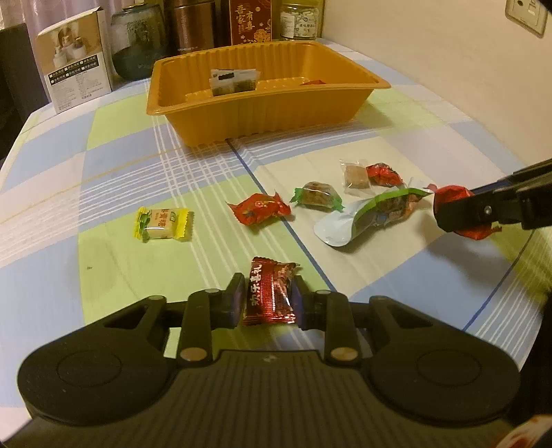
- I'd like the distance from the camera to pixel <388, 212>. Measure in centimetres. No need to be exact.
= 19
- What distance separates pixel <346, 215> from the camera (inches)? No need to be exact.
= 7
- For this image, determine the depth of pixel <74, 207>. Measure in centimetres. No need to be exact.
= 21
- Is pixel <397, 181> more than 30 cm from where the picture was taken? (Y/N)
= N
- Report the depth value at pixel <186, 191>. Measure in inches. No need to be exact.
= 9
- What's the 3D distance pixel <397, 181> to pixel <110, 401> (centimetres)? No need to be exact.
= 26
